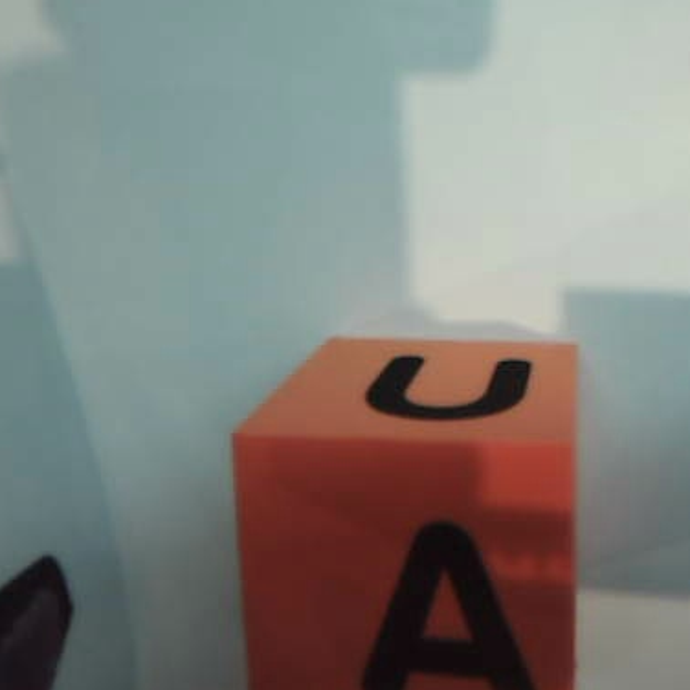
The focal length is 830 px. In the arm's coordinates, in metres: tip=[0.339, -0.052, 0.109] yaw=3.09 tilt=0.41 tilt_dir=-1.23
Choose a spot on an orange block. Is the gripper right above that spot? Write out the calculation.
Orange block: pixel (408, 522)
Where the gripper would land: (437, 493)
Error right in the picture ≈ -0.005 m
Error up in the picture ≈ -0.005 m
Picture right, in the arm's axes = (cos(yaw), sin(yaw)) = (cos(3.09), sin(3.09)) = (-0.999, 0.052)
Picture up, in the arm's axes = (-sin(yaw), cos(yaw)) = (-0.052, -0.999)
Move = error right * picture right + error up * picture up = -0.005 * (-0.999, 0.052) + (-0.005) * (-0.052, -0.999) = (0.005, 0.005) m
Target = tip + move = (0.339, -0.052) + (0.005, 0.005) = (0.344, -0.047) m
Length of the move = sqrt(0.005^2 + 0.005^2) = 0.007 m
Lined up (within 0.02 m)? 0.007 < 0.02, so yes
